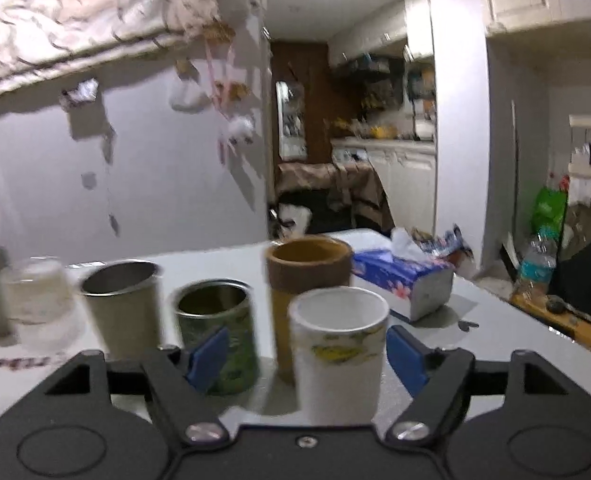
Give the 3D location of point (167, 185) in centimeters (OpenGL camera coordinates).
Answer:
(-44.9, 19.1, -116.8)

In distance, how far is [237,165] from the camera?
1.222 m

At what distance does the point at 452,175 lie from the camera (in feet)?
5.638

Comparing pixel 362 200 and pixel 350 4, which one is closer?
pixel 362 200

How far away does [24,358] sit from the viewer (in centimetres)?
30.6

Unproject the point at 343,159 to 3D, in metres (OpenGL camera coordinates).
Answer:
(0.418, 0.710, -3.013)

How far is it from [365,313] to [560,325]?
4.363 feet

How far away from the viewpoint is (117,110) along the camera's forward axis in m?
1.049

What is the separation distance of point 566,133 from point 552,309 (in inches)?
38.12

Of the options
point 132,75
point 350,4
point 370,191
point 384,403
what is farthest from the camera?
point 350,4

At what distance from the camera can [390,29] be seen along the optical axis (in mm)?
2102

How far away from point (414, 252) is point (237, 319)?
23.4 centimetres

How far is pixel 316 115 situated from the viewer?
3283 mm

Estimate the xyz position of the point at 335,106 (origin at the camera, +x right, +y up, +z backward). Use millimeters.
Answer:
(384, 1326, -3298)

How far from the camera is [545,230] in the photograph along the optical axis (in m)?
1.313

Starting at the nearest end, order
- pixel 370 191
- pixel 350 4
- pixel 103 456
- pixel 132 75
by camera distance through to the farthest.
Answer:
pixel 103 456
pixel 132 75
pixel 370 191
pixel 350 4

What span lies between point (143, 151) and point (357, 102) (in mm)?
2727

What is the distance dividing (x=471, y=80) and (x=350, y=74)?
163.1 centimetres

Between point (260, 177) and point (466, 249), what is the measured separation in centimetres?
112.1

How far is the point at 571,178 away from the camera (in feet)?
3.559

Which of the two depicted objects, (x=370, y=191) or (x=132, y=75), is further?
(x=370, y=191)

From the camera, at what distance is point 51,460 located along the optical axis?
0.132 ft

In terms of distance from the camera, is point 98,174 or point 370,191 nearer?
point 98,174
